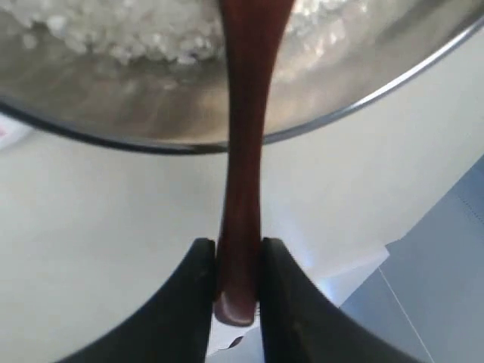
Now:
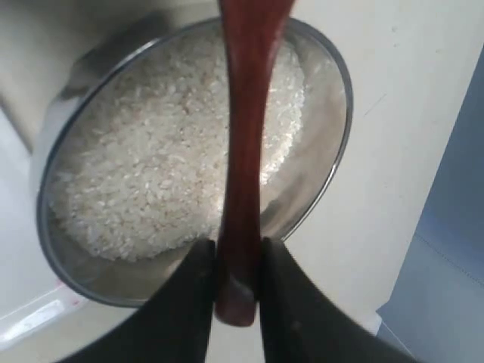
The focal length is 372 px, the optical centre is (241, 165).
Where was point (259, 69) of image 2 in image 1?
moved
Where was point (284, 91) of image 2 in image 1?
out of view
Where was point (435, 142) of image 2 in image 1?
out of view
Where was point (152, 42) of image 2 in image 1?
out of view
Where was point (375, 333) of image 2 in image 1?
[374, 267]
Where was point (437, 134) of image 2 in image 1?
out of view
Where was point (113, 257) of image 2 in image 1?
[23, 15]
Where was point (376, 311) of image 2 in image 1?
[386, 245]
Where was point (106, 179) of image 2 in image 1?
out of view
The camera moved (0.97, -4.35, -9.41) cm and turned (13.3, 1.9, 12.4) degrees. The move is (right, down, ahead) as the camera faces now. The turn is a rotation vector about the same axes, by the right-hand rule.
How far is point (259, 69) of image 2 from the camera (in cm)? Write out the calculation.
Same point in image 1: it moved, so can't triangulate
Depth by eye ≈ 8.3 cm
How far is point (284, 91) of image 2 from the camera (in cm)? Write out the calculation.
Same point in image 1: out of view, so can't triangulate
Depth by eye ≈ 16.8 cm
